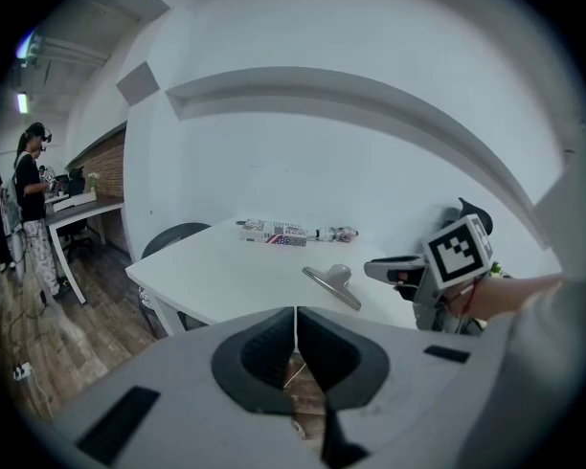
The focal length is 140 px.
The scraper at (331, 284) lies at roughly 34.5 cm from the camera.
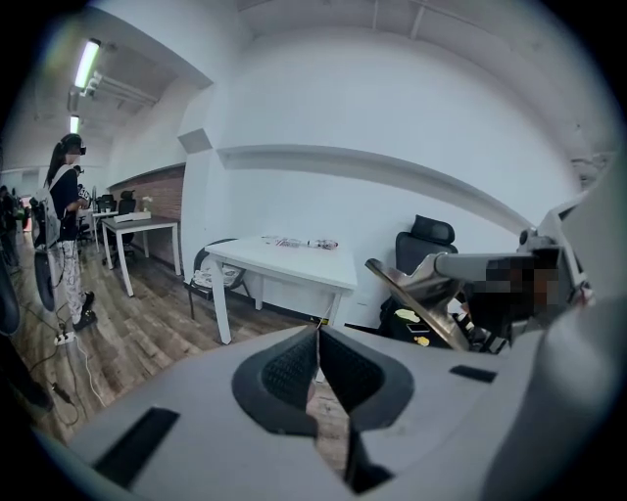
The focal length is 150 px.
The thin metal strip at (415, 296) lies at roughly 16.1 cm from the camera.
